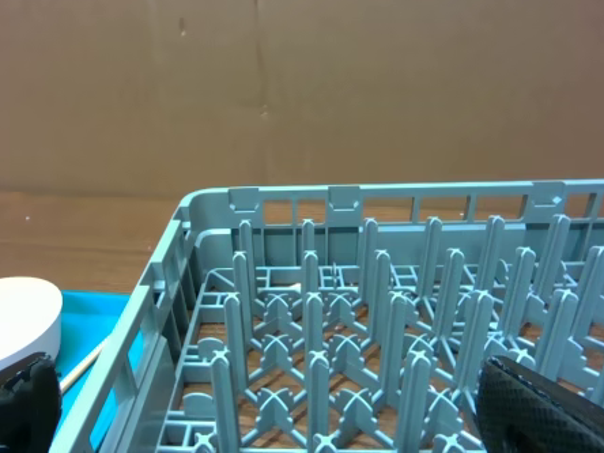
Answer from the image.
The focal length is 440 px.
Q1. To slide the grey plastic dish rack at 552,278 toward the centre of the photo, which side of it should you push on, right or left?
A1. right

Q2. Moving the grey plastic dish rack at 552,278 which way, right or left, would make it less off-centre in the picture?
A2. left

